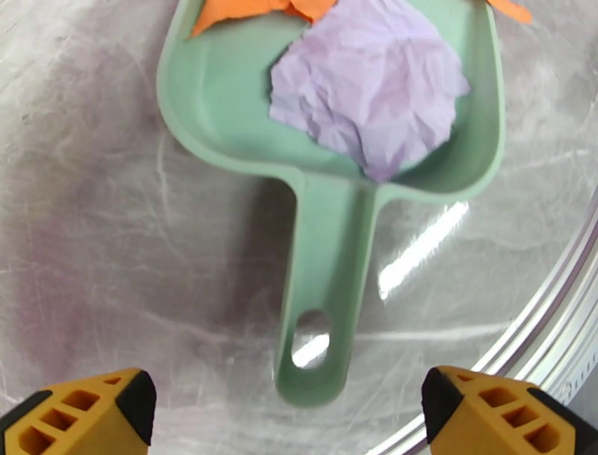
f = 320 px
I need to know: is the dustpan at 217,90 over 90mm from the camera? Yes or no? Yes.
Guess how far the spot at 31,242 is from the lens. Approximately 126mm.
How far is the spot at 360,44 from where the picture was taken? Approximately 112mm.
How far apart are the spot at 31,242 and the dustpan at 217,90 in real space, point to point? Approximately 131mm.
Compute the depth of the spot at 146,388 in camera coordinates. Approximately 86mm.
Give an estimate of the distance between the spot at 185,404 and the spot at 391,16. Approximately 220mm.
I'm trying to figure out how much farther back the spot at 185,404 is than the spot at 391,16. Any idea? Approximately 27mm.
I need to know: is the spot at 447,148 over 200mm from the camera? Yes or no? No.
